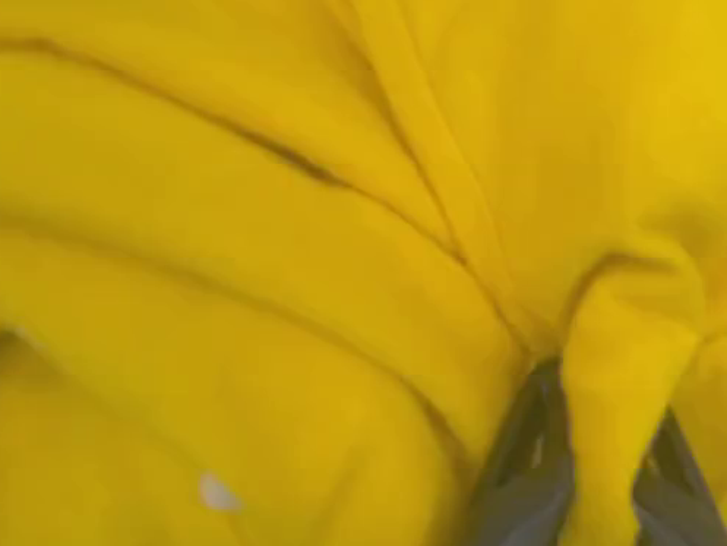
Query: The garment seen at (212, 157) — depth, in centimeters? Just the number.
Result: 8.4
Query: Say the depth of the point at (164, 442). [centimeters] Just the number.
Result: 8.4
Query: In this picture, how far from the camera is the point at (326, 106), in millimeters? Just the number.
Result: 92
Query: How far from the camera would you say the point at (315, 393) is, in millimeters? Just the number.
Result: 77
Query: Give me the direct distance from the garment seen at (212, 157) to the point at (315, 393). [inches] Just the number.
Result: 1.1
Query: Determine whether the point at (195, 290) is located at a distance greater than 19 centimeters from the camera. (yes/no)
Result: no
